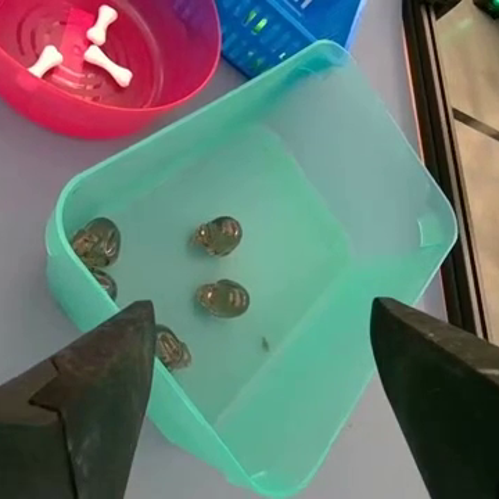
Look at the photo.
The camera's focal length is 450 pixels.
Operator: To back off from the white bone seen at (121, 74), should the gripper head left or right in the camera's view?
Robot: right
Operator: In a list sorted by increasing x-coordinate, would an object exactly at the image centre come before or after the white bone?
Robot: after
